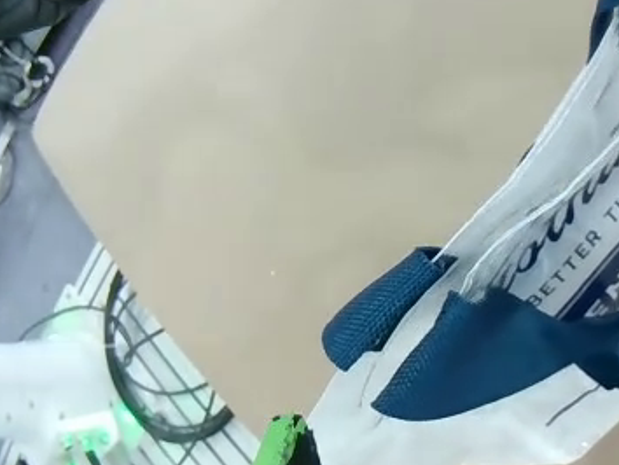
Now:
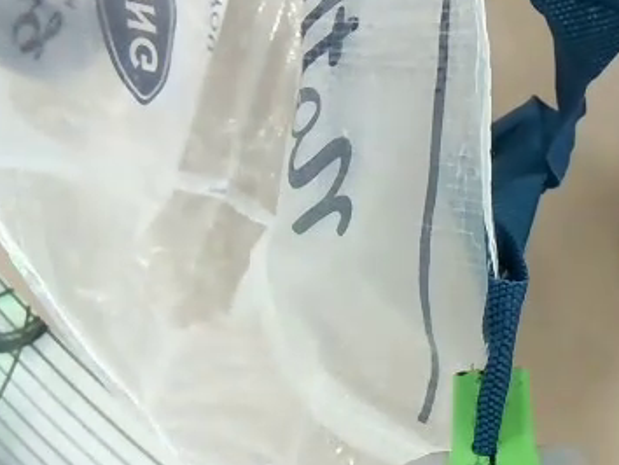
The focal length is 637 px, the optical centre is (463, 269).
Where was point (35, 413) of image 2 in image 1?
out of view
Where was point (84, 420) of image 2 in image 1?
out of view
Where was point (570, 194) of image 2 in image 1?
out of view
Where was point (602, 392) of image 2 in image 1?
out of view
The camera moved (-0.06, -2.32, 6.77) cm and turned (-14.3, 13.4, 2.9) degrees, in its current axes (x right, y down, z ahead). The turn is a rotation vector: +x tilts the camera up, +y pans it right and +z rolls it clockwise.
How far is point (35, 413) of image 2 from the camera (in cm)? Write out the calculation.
In image 1: out of view, so can't triangulate
Depth by eye ≈ 53.7 cm
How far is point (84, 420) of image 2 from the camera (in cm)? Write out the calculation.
In image 1: out of view, so can't triangulate
Depth by eye ≈ 53.7 cm
